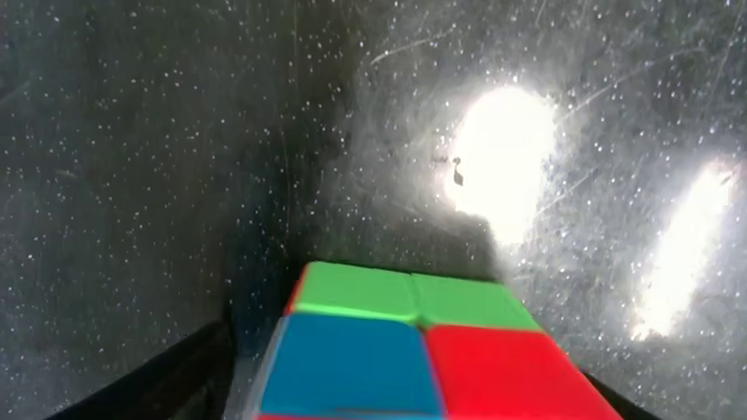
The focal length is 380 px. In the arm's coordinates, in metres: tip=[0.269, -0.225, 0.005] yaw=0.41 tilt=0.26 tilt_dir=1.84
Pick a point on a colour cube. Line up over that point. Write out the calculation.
Colour cube: pixel (410, 349)
Going straight down, the gripper lands at: (372, 330)
Offset right in the picture ≈ 0.005 m
Offset up in the picture ≈ 0.016 m (as if seen from straight overhead; perspective puts the point's pixel below the landing spot)
Picture right, in the arm's axes = (cos(yaw), sin(yaw)) = (cos(0.41), sin(0.41)) = (0.917, 0.399)
Picture up, in the arm's axes = (-sin(yaw), cos(yaw)) = (-0.399, 0.917)
Move = offset right × picture right + offset up × picture up = 0.005 × (0.917, 0.399) + 0.016 × (-0.399, 0.917) = (-0.002, 0.017) m
Target = tip + move = (0.269, -0.225) + (-0.002, 0.017) = (0.267, -0.208) m
Distance to move = √((-0.002)² + 0.017²) = 0.017 m
Lined up before the move (within 0.02 m)? 0.017 < 0.02, so yes
